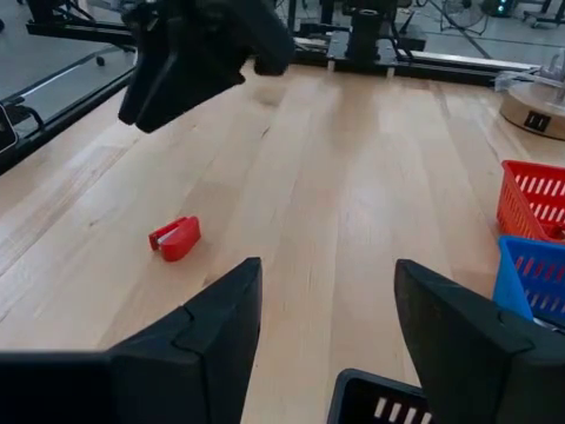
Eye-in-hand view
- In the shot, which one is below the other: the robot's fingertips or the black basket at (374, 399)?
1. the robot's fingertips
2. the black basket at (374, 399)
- 2. the black basket at (374, 399)
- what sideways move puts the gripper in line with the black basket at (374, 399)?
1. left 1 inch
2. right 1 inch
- 2. right 1 inch
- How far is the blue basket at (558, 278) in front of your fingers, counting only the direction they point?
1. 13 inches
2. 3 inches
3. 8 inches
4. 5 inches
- 4. 5 inches
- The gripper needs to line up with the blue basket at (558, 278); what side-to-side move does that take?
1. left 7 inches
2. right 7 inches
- 2. right 7 inches
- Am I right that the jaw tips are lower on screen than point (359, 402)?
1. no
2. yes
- 1. no
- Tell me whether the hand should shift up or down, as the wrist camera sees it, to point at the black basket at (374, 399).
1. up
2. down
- 2. down
